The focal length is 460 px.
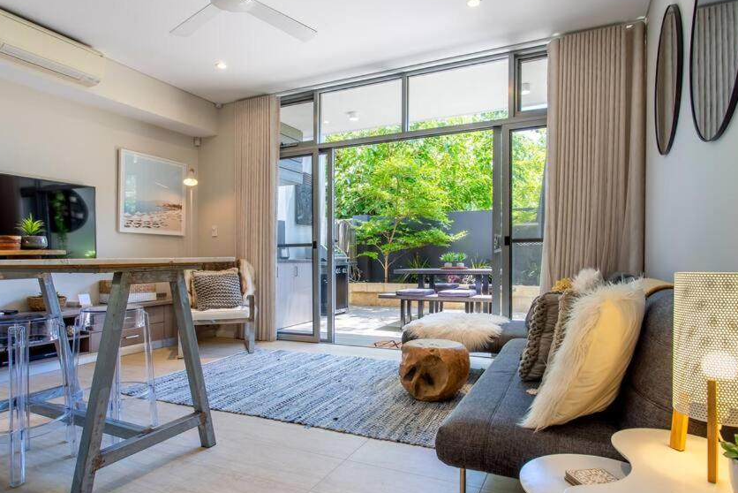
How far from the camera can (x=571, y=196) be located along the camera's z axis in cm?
370

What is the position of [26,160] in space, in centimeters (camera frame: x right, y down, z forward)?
(-291, -73, 393)

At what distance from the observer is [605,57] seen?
363 cm

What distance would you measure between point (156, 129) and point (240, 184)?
3.52 ft

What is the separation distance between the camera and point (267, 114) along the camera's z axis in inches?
202

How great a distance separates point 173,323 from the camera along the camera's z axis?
4.90 m

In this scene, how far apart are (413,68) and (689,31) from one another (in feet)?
8.79

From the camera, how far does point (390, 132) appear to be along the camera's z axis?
473cm

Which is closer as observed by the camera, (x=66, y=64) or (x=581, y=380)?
(x=581, y=380)

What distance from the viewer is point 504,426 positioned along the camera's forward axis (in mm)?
1501

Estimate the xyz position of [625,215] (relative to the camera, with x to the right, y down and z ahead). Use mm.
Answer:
(1943, -234, 3507)

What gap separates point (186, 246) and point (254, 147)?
1.45m

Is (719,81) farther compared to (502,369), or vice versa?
(502,369)

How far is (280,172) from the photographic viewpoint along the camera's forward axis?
5.25 metres

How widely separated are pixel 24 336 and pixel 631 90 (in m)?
4.16

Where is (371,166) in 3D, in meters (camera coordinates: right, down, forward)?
(0.04, -1.58, 9.24)

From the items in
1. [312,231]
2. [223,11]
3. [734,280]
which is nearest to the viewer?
[734,280]

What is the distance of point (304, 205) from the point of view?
203 inches

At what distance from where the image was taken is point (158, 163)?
511 cm

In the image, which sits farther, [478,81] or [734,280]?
[478,81]

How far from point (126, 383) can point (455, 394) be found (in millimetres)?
1968

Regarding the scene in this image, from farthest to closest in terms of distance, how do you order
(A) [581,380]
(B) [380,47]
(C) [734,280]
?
(B) [380,47] → (A) [581,380] → (C) [734,280]

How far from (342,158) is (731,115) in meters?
8.17
